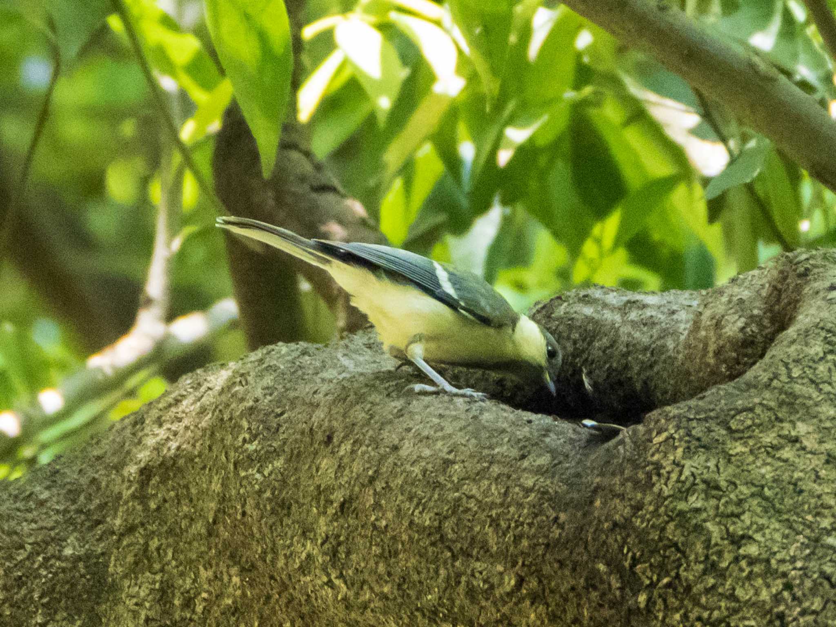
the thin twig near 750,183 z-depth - 49.2 centimeters
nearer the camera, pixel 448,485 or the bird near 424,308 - Pixel 448,485
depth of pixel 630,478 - 33.1 centimeters
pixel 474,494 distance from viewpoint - 35.5 centimeters
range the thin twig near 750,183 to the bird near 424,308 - 13.6 centimeters
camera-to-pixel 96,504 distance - 42.5 centimeters
